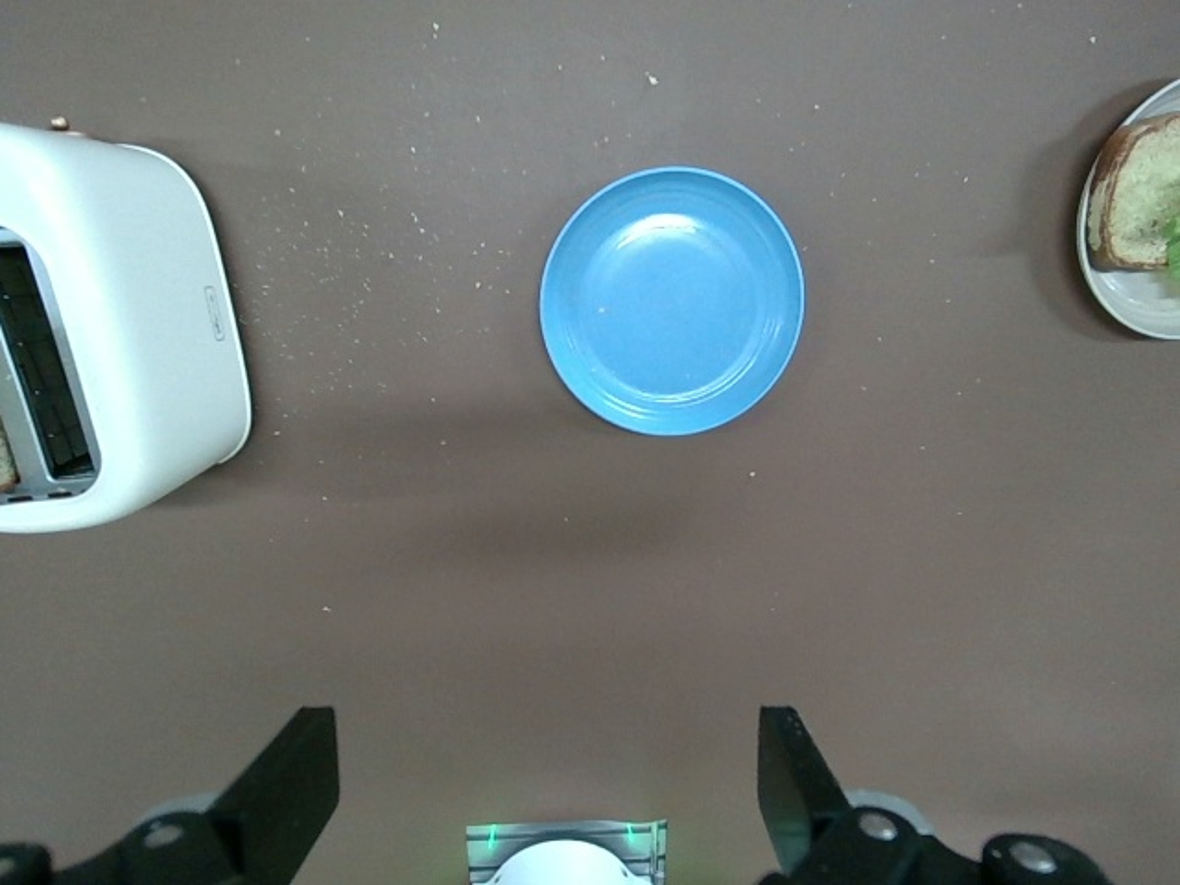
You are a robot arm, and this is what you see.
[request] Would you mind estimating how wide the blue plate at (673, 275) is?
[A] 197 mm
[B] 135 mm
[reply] A
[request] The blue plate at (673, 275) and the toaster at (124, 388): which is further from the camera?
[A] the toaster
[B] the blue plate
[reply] B
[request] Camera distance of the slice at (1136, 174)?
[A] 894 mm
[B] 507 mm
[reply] B
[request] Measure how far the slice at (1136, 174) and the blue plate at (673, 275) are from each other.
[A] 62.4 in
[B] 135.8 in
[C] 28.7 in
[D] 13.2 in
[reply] D
